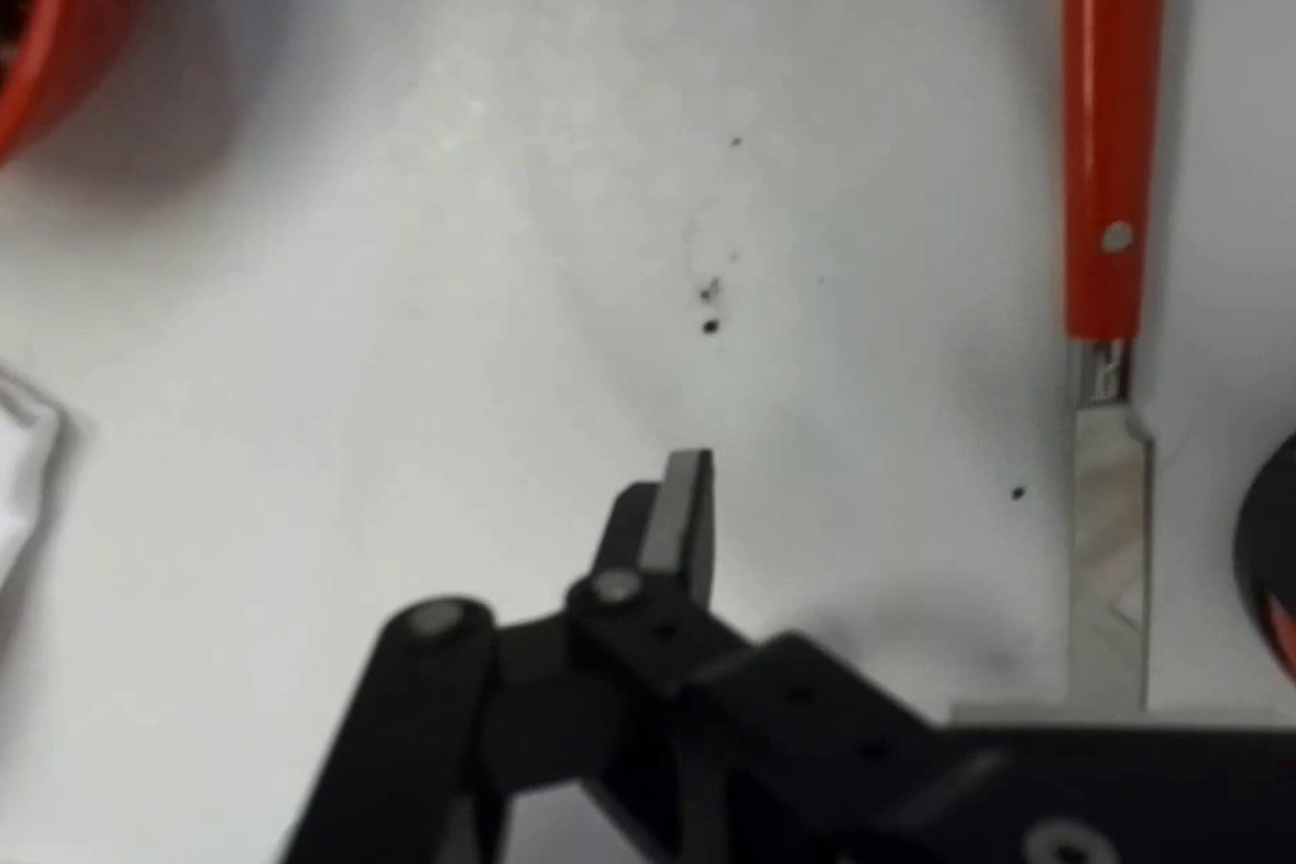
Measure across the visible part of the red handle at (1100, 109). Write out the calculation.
Physical span ~ 1.6 cm
Edge pixels: (1065, 108), (1155, 113)
Span in the image = sqrt((1155 - 1065)**2 + (113 - 108)**2) = 90 px
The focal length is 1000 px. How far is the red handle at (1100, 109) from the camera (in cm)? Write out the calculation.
Distance from the camera = focal length * physical span / span in the image = 1000 * 1.6 / 90 = 17.8 cm
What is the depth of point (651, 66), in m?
0.21
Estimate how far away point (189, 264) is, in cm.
24.5
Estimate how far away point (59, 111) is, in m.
0.19
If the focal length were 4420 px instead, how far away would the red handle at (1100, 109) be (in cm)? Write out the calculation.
Distance from the camera = focal length * physical span / span in the image = 4420 * 1.6 / 90 = 78.6 cm
